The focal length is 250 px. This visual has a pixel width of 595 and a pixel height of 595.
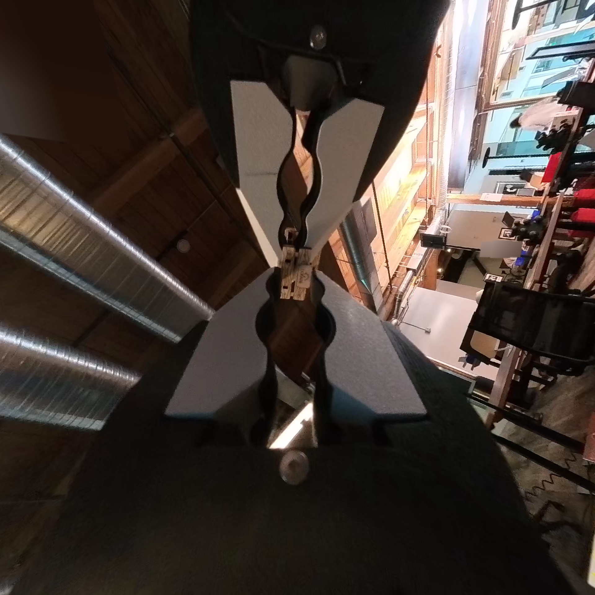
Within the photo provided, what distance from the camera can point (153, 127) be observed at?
2058 millimetres

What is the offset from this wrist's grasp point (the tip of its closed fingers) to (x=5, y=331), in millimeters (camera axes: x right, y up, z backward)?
(-1539, -192, -1162)

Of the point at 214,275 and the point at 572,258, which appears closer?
the point at 214,275

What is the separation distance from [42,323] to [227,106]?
2.631 m

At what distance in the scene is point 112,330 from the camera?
2.277 meters

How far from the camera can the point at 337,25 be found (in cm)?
8.6

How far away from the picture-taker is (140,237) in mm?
2228

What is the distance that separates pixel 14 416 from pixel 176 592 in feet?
6.992

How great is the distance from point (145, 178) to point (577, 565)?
3.989m

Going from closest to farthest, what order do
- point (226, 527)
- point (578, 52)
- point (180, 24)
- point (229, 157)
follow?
point (226, 527) < point (229, 157) < point (180, 24) < point (578, 52)

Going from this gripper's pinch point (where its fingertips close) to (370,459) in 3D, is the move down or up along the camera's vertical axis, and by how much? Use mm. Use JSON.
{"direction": "down", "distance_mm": 49}

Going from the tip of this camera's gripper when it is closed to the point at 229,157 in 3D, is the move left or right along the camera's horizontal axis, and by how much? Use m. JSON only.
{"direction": "left", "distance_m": 0.031}

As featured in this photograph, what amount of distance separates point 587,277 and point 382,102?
17.574 feet

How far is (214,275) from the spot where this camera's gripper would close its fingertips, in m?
2.842

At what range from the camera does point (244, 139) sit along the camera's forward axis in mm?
108

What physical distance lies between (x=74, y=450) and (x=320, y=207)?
3.163m

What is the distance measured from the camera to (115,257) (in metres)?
1.616

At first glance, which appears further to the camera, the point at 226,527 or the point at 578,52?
the point at 578,52

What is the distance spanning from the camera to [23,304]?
178.6 cm

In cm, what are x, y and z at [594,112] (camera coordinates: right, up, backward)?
(363.6, 227.0, -305.6)

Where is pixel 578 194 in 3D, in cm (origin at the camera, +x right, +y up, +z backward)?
(515.7, 188.8, -458.8)

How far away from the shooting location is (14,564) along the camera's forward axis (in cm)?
197.3

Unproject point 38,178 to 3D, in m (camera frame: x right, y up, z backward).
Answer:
(-1.333, 0.614, -1.283)

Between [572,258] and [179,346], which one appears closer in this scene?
[179,346]

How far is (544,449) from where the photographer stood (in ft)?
9.319

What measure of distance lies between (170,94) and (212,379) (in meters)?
2.796

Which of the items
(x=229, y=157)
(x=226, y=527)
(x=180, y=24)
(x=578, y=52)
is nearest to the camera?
(x=226, y=527)
